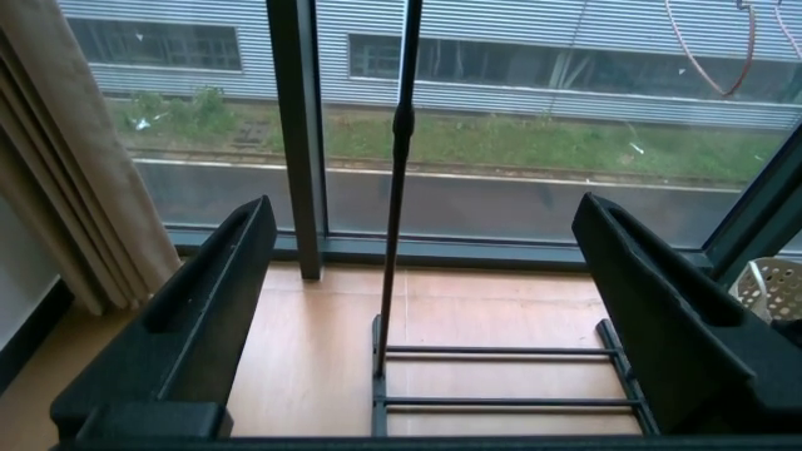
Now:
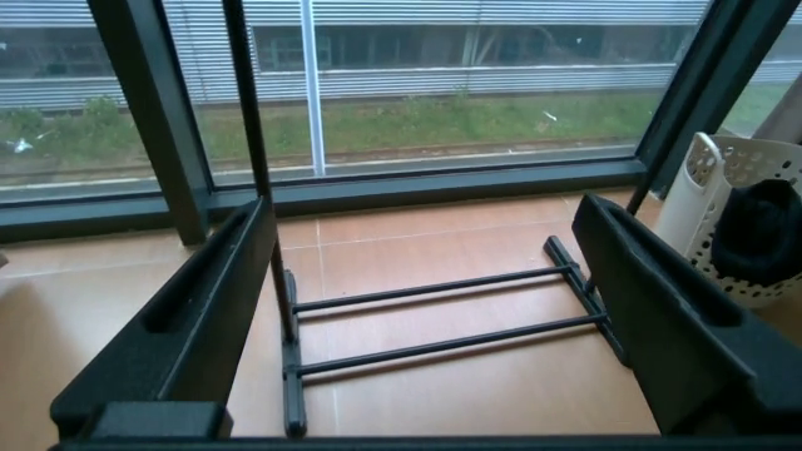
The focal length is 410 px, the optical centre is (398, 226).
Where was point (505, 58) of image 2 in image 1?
[596, 83]
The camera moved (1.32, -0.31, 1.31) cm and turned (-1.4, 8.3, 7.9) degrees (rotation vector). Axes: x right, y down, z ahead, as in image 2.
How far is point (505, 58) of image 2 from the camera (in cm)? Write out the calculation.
Same point in image 1: (596, 83)
Lens distortion: small
With the camera's turn undone = (596, 83) rotated by (1.4, -8.3, -7.9) degrees = (508, 59)
Disparity in x = 508 - 505 = 3 px, too small to triangulate
Depth by eye ≈ 94.1 cm
